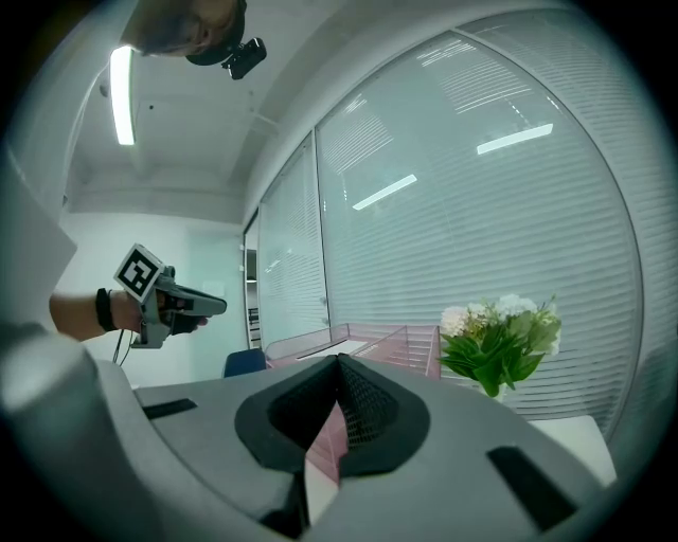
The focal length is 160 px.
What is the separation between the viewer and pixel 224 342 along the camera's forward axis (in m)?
1.881

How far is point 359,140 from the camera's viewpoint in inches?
26.04

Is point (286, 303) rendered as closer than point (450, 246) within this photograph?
No

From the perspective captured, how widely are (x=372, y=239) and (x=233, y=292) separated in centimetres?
235.7

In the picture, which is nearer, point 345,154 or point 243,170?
point 345,154

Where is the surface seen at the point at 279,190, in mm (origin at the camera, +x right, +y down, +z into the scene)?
(-569, -755, 1364)

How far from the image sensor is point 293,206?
1.097 m

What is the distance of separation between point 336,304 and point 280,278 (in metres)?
0.650

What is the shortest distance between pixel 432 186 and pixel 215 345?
2796 mm

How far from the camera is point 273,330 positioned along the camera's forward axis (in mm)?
1244

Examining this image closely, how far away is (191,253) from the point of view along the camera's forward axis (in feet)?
6.044

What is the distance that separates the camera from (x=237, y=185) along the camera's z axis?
2.512 meters

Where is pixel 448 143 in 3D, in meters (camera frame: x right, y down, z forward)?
(0.356, -0.413, 0.378)

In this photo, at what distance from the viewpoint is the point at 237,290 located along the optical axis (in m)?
2.184

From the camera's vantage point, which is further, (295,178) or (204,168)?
(204,168)

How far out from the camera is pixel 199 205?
6.632 ft

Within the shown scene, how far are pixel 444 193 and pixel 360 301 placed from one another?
473 millimetres

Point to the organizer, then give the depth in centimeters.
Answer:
(394,341), 36.5 centimeters
